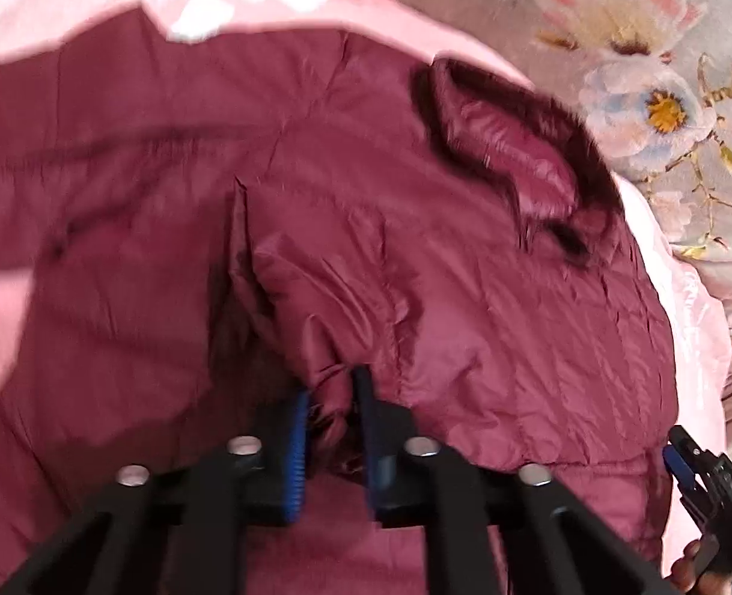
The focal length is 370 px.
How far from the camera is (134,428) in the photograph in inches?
4.12

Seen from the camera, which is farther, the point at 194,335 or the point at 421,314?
the point at 421,314

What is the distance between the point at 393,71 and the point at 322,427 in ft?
0.831

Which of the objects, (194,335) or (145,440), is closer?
(145,440)

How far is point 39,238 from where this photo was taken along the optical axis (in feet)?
0.353

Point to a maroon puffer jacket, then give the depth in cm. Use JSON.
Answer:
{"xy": [454, 309], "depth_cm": 18.3}

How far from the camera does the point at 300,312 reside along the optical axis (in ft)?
0.382

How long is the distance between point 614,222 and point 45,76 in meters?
0.456

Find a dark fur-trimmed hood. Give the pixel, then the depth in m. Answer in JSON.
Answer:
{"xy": [508, 153], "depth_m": 0.282}

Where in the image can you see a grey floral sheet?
[634, 9]

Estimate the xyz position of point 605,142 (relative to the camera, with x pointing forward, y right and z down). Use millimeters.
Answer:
(443, 374, -228)

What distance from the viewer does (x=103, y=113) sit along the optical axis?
12.9 cm

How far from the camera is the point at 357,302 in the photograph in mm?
128

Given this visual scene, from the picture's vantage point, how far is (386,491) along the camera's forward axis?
0.069 metres

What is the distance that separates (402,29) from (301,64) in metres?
0.200

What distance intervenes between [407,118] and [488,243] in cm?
10.2

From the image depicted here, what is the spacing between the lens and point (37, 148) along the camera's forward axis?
0.361 ft

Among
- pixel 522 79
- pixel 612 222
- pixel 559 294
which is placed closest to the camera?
pixel 559 294

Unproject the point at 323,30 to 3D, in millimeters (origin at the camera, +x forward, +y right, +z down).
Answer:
(222, -28, -198)

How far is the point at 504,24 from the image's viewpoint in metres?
0.328
